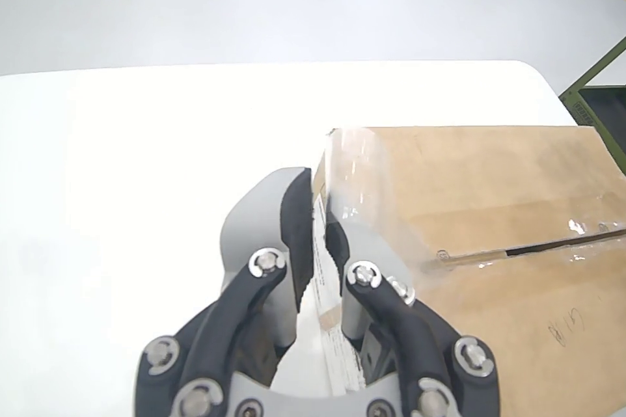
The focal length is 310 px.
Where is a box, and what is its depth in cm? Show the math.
Pixel: (522, 234)
Edge pixels: (424, 127), (624, 405)
Apparent size = √((624 − 424)² + (405 − 127)²) = 342 px
Physical size ≈ 25.2 cm
Depth = focal length × physical size / apparent size = 310 × 25.2 / 342 = 22.8 cm
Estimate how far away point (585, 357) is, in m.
0.206
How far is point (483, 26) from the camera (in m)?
1.966
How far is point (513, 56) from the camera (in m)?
1.890
